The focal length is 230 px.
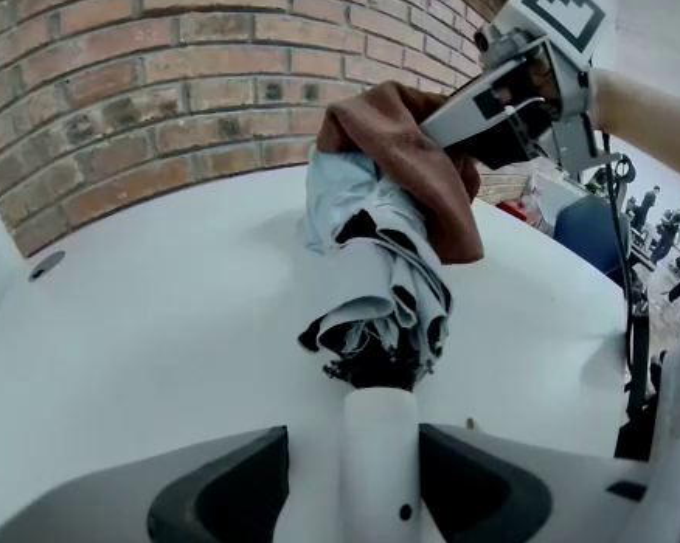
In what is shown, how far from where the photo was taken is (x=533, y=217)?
1308mm

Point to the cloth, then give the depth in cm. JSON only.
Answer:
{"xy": [407, 159], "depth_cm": 15.6}

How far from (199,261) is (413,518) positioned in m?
0.26

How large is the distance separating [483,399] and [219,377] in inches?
6.46

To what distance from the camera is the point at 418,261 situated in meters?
0.12

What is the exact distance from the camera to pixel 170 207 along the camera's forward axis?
33.8 cm

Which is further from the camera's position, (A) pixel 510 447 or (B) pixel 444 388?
(B) pixel 444 388

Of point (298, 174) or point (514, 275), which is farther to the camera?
point (298, 174)

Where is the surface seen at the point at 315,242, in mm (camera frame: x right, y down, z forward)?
(-24, -28, 234)

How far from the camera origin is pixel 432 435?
0.08m

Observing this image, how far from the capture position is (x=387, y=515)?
2.14 inches

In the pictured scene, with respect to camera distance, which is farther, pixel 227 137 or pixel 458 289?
pixel 227 137

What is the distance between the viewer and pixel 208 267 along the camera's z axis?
0.699 ft

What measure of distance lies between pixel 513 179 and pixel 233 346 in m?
1.70

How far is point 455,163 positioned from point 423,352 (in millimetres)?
175

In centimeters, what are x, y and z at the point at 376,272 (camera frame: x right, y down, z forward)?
(1.8, 0.0, 11.3)

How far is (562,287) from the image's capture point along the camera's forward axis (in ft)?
0.71

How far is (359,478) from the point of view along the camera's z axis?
0.06 m

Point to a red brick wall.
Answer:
(197, 50)
